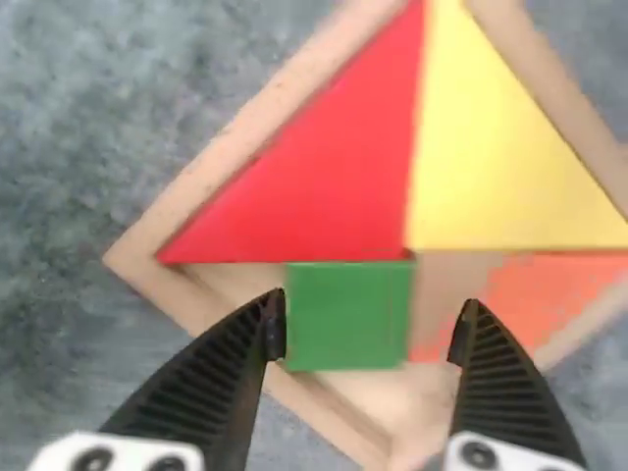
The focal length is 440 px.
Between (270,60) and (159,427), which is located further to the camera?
(270,60)

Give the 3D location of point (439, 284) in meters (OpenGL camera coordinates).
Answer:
(0.039, -0.016, -0.135)

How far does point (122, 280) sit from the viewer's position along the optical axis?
0.14m

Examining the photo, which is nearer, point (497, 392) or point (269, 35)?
point (497, 392)

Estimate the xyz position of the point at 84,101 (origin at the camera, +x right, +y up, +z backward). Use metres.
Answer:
(-0.063, 0.036, -0.126)

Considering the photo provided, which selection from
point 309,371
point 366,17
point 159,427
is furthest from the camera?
point 309,371

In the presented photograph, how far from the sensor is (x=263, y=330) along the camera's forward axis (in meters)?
0.11

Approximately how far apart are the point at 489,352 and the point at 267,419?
8.7 centimetres

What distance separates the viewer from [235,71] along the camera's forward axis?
0.12 metres

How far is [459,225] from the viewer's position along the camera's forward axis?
0.424ft

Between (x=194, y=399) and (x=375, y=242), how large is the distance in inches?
2.64

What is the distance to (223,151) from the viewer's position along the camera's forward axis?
0.13m

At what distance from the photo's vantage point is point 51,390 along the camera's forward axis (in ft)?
0.49

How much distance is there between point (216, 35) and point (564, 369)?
154mm

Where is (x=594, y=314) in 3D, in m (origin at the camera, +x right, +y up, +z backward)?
(0.090, -0.027, -0.141)

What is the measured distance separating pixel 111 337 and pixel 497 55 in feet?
0.47

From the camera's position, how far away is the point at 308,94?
0.408 ft

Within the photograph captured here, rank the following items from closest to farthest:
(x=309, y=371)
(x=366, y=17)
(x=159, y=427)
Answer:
(x=159, y=427), (x=366, y=17), (x=309, y=371)

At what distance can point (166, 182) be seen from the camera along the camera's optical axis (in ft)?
0.43

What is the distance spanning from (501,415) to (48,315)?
13.3 cm

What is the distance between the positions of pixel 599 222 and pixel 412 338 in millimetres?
64

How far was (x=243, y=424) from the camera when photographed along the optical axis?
0.303ft
